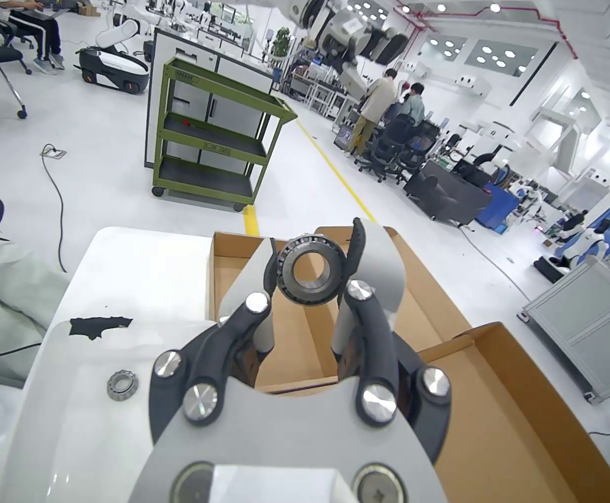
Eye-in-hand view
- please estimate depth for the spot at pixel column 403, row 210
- 2.96 m
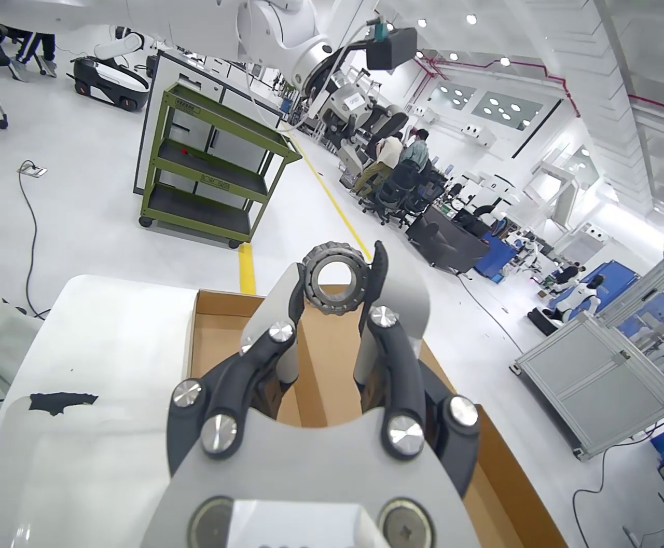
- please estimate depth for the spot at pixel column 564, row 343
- 1.94 m
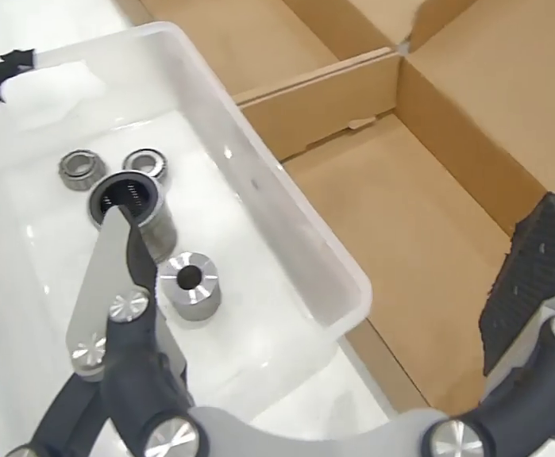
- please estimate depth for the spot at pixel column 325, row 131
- 0.38 m
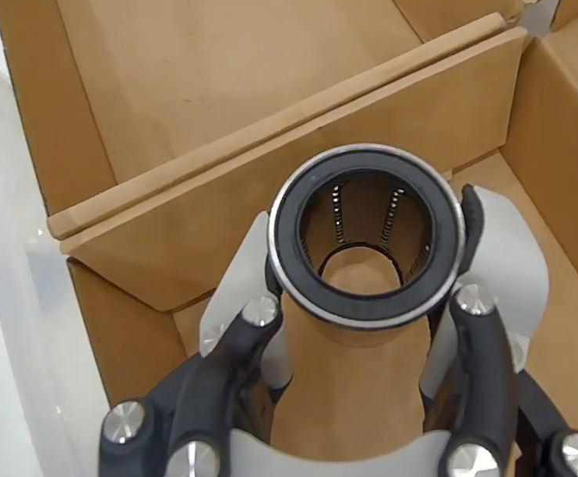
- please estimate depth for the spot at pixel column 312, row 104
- 0.14 m
